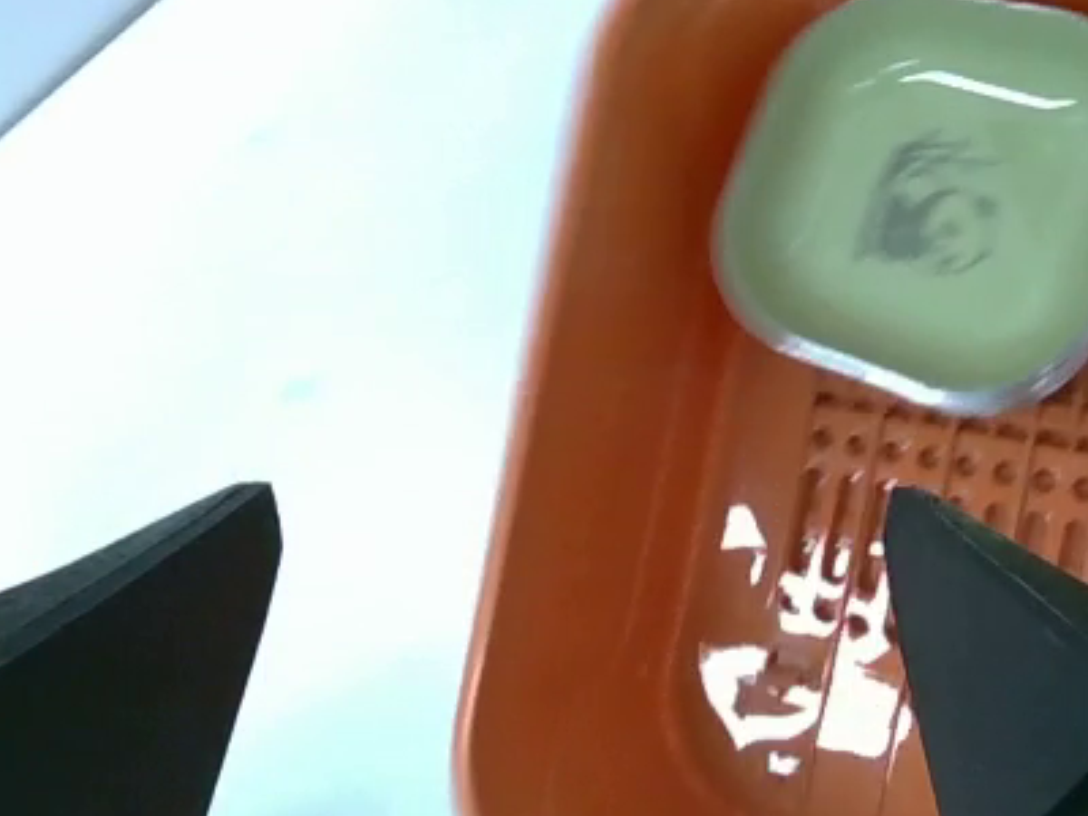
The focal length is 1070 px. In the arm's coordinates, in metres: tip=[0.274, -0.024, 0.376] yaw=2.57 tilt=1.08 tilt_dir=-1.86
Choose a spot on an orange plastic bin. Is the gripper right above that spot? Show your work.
Orange plastic bin: at (697, 814)
Going straight down, the gripper lands at: (982, 522)
Offset right in the picture ≈ -0.123 m
Offset up in the picture ≈ -0.129 m
Picture right, in the arm's axes = (cos(yaw), sin(yaw)) = (cos(2.57), sin(2.57)) = (-0.841, 0.541)
Picture up, in the arm's axes = (-sin(yaw), cos(yaw)) = (-0.541, -0.841)
Move = offset right × picture right + offset up × picture up = -0.123 × (-0.841, 0.541) + (-0.129) × (-0.541, -0.841) = (0.173, 0.042) m
New position = tip + move = (0.274, -0.024) + (0.173, 0.042) = (0.447, 0.018) m
Distance to move = √(0.173² + 0.042²) = 0.178 m
Lined up (within 0.02 m)? 0.178 ≥ 0.02, so no
